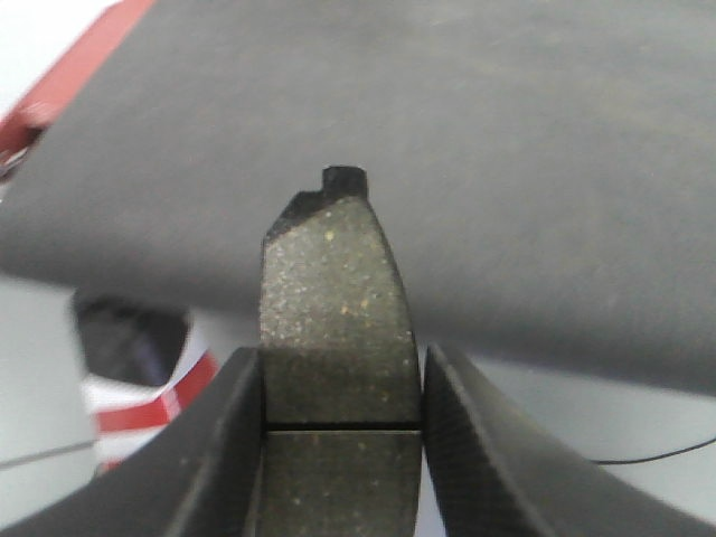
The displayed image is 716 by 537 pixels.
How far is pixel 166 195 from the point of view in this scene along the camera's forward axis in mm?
513

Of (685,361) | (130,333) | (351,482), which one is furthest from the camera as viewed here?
(130,333)

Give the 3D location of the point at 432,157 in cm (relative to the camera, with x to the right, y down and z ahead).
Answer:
(8.9, -8.9, 56.4)

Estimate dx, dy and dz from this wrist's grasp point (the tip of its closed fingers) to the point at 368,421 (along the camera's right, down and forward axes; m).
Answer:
(0.004, 0.005, -0.012)

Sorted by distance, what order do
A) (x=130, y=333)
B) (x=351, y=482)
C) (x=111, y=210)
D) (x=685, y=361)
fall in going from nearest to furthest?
(x=351, y=482) → (x=685, y=361) → (x=111, y=210) → (x=130, y=333)

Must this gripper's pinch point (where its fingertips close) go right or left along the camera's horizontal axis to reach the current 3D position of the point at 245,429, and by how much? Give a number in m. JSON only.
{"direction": "left", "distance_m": 0.018}

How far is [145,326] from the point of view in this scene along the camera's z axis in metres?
0.669

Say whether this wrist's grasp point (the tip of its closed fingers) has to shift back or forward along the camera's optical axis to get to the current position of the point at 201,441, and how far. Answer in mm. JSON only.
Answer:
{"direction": "back", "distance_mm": 40}

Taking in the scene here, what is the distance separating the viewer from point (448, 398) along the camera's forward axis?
0.337 feet

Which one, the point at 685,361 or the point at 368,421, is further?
the point at 685,361

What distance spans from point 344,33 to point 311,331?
0.669m

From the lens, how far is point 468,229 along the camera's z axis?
499mm

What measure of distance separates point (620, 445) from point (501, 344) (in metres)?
1.025

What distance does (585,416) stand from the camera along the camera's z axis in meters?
1.310

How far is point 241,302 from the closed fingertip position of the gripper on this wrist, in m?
0.374

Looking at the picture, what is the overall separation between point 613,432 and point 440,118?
1030mm

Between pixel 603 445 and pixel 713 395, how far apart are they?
3.091 ft

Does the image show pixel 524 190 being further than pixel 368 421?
Yes

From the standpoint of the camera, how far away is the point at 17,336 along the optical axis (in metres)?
1.356

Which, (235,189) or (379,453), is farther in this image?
(235,189)

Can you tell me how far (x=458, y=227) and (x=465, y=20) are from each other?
0.391 metres

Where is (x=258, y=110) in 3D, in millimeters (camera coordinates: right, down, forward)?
(-94, -146, 602)

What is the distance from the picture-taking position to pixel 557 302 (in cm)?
46.0

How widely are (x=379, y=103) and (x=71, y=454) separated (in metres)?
1.030

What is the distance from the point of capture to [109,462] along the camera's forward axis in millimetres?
850

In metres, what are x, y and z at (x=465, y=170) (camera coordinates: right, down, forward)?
(0.121, -0.074, 0.553)

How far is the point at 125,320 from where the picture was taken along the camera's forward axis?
65.7 centimetres
